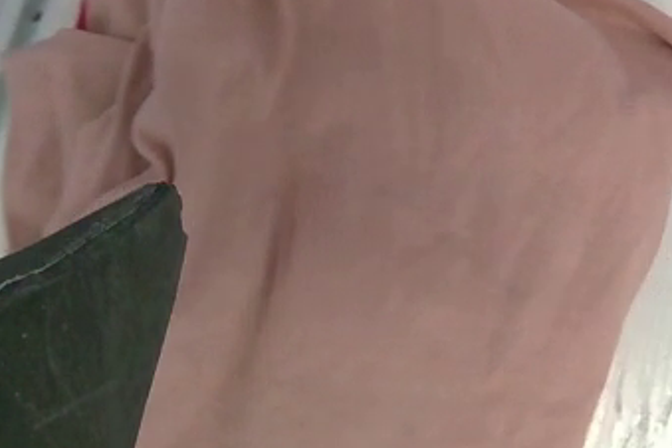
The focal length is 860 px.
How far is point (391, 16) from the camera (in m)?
0.288
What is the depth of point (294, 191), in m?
0.279
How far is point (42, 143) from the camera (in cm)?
29.3
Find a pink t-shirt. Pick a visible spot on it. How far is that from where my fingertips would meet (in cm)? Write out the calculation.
Where the fingertips would meet: at (430, 203), depth ≈ 14.9 cm
Pink t-shirt: at (393, 70), depth ≈ 28.6 cm
Forward = object depth - fingertip depth = 28.6 - 14.9 = 13.7 cm
Right of the fingertips ≈ -1.4 cm
Down from the fingertips ≈ -2.7 cm
Distance = sqrt(forward^2 + right^2 + down^2) = sqrt(13.7^2 + (-1.4)^2 + (-2.7)^2) = 14.0 cm
